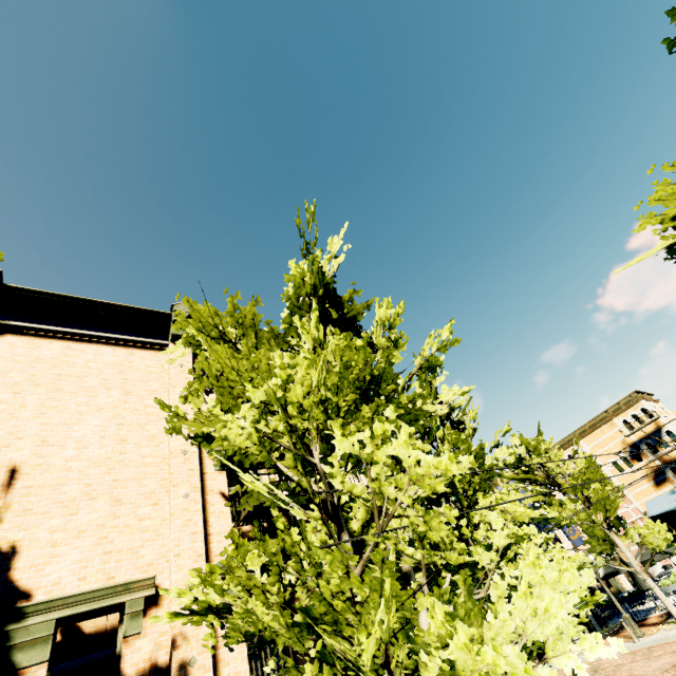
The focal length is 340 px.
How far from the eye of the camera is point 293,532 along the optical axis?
5582 mm

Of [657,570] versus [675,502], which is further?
[675,502]

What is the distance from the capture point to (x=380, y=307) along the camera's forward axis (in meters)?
6.79

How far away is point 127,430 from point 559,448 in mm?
43114

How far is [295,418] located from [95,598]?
5.57 m

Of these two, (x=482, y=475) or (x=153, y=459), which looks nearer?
(x=153, y=459)

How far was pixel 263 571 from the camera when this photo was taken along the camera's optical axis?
17.9 ft

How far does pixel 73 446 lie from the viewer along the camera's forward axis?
25.6 ft

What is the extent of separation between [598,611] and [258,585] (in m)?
26.9

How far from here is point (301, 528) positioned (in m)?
5.75

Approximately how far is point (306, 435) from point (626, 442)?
4168 cm

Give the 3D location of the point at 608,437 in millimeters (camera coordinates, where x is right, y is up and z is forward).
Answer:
(27579, -10161, 34406)

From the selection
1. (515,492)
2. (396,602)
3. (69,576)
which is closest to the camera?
(396,602)

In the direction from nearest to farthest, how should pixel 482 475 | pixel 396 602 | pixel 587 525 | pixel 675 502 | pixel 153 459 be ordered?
1. pixel 396 602
2. pixel 153 459
3. pixel 482 475
4. pixel 587 525
5. pixel 675 502

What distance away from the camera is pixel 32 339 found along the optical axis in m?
9.14

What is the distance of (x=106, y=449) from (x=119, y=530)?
196 cm

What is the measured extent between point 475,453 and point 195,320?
32.6 feet

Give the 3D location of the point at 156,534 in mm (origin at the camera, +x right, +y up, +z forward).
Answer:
(-3950, -4296, 7371)

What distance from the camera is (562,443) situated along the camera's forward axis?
3766 cm

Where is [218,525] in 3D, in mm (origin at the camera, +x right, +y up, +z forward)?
(-2876, -4498, 8109)

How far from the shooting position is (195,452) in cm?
887

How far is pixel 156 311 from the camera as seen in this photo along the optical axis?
11.2m
